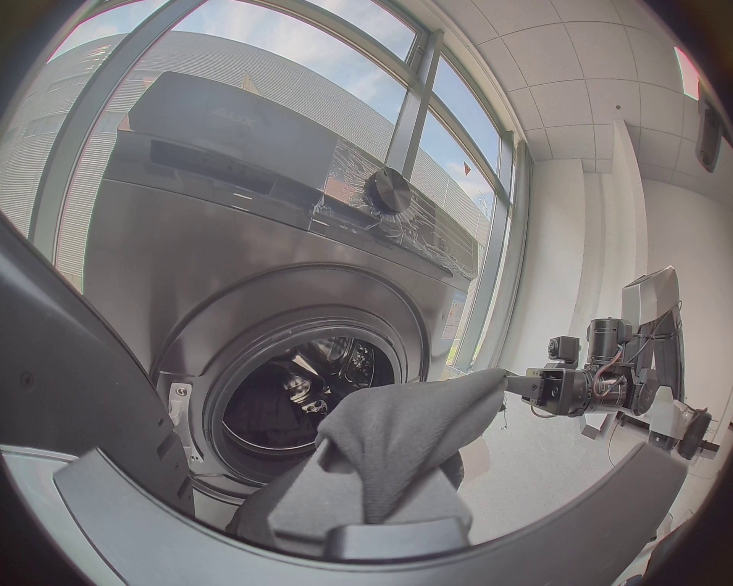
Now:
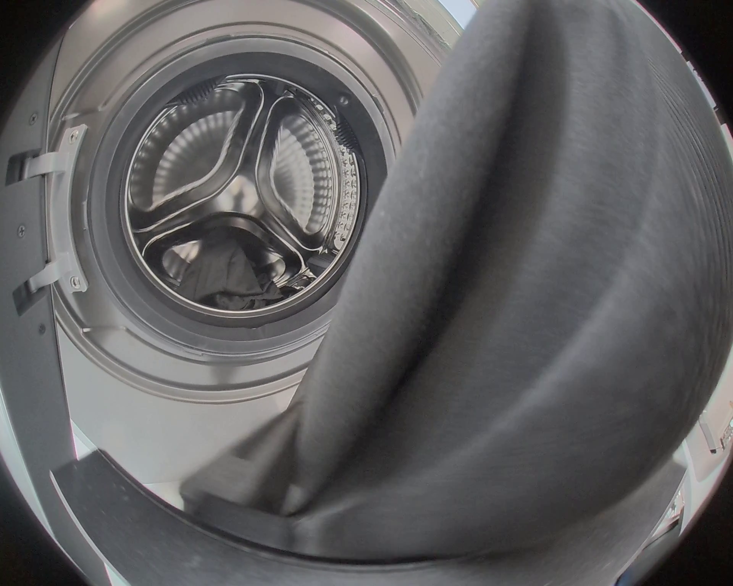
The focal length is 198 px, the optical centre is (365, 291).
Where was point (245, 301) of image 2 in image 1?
[288, 436]
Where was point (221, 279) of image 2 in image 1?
[271, 420]
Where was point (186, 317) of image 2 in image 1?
[257, 459]
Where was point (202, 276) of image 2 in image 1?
[255, 415]
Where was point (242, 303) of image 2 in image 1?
[286, 437]
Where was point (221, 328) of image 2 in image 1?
[279, 464]
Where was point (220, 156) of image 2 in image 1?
hidden
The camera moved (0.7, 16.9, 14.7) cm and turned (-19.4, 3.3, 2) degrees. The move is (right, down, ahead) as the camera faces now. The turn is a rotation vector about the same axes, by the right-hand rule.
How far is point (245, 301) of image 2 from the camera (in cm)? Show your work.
Match in image 1: (288, 436)
Lens distortion: too large to triangulate
Depth by eye: about 27.6 cm
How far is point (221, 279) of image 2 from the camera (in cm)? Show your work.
Match in image 1: (271, 420)
Lens distortion: too large to triangulate
Depth by eye: about 26.1 cm
